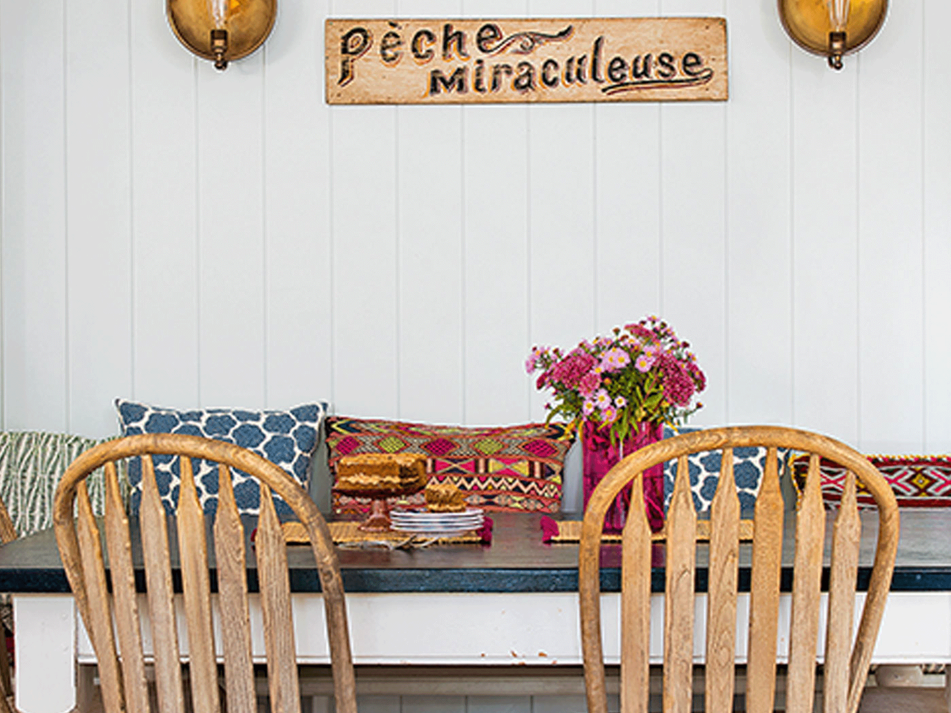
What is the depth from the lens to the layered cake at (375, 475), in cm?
185.7
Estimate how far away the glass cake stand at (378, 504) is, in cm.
195.8
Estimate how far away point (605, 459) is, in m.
1.944
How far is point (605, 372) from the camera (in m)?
1.934
